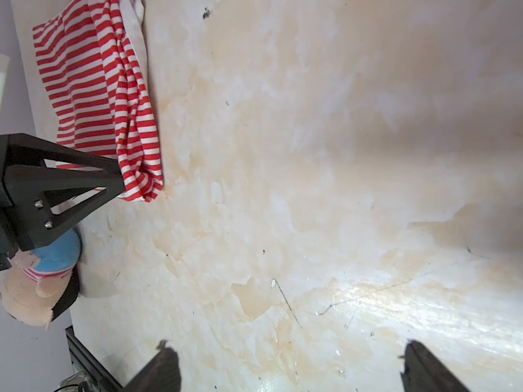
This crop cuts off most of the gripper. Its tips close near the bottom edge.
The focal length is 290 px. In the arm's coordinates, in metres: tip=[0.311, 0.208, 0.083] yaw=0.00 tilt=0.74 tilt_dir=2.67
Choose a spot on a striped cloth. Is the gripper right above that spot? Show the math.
Striped cloth: pixel (87, 62)
Going straight down, the gripper lands at: (384, 287)
Error right in the picture ≈ -0.313 m
Error up in the picture ≈ 0.148 m
Picture right, in the arm's axes = (cos(yaw), sin(yaw)) = (cos(0.00), sin(0.00)) = (1.000, 0.000)
Picture up, in the arm's axes = (-sin(yaw), cos(yaw)) = (0.000, 1.000)
Move = error right × picture right + error up × picture up = -0.313 × (1.000, 0.000) + 0.148 × (0.000, 1.000) = (-0.313, 0.148) m
Target = tip + move = (0.311, 0.208) + (-0.313, 0.148) = (-0.002, 0.356) m
Distance to move = √((-0.313)² + 0.148²) = 0.346 m
Lined up (within 0.02 m)? 0.346 ≥ 0.02, so no
